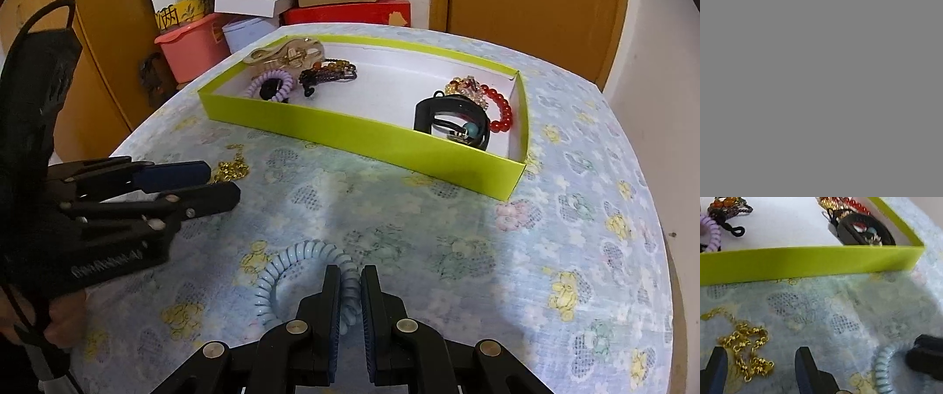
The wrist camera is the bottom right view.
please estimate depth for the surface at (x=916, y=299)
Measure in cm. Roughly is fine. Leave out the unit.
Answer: 21
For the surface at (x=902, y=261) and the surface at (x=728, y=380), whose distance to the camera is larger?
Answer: surface at (x=902, y=261)
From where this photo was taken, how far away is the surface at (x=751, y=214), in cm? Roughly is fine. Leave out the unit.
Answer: 21
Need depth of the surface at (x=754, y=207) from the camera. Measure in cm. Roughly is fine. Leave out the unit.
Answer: 23
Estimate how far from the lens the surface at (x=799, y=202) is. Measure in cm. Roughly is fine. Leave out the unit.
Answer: 26
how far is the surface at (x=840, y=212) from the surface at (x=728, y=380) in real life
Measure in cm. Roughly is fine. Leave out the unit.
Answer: 21
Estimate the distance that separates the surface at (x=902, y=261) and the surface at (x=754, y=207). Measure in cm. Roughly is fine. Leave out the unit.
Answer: 17
